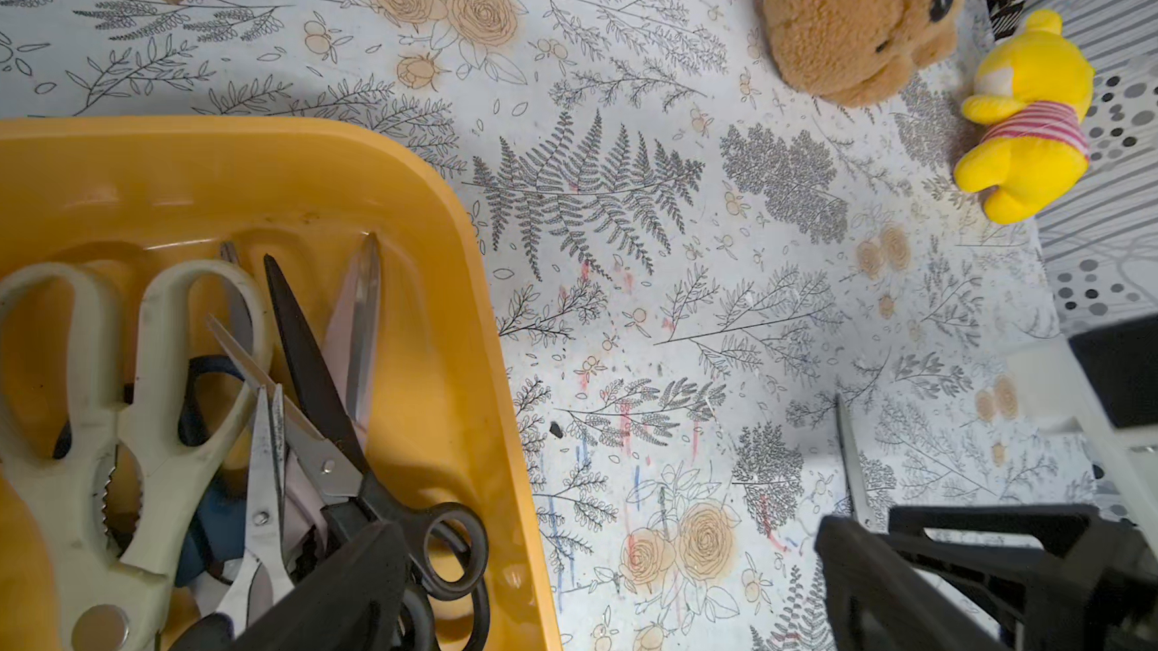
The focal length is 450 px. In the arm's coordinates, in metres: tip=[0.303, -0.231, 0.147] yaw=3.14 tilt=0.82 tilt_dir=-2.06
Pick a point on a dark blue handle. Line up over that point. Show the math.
Dark blue handle: pixel (210, 535)
Where the gripper would land: (511, 485)
Gap right in the image ≈ -0.093 m
Gap up in the image ≈ -0.014 m
Image right, in the arm's axes = (cos(yaw), sin(yaw)) = (cos(3.14), sin(3.14)) = (-1.000, 0.002)
Image up, in the arm's axes = (-sin(yaw), cos(yaw)) = (-0.002, -1.000)
Move = gap right × image right + gap up × image up = -0.093 × (-1.000, 0.002) + (-0.014) × (-0.002, -1.000) = (0.093, 0.014) m
Goal = tip + move = (0.303, -0.231) + (0.093, 0.014) = (0.396, -0.217) m
Distance to move = √(0.093² + 0.014²) = 0.094 m
Lined up to begin with (within 0.02 m)? 0.094 ≥ 0.02, so no
